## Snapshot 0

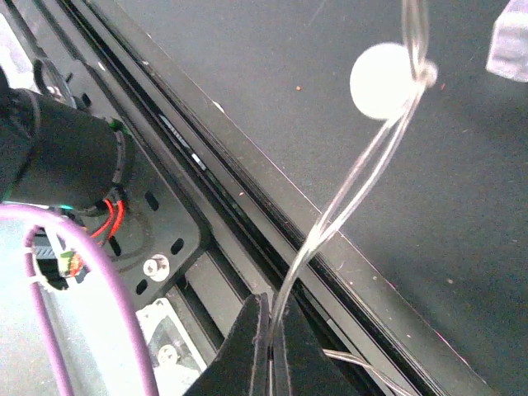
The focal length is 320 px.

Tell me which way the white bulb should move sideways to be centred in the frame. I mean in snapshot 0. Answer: left
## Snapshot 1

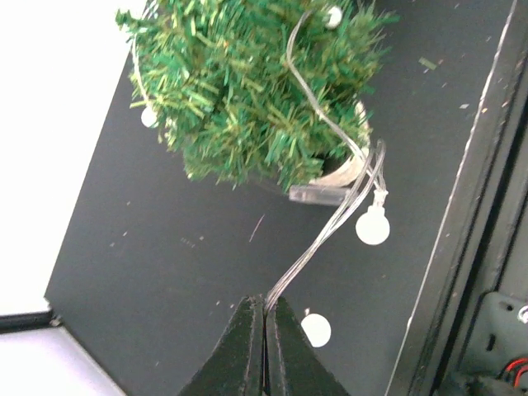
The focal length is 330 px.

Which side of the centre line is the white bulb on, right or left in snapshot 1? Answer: right
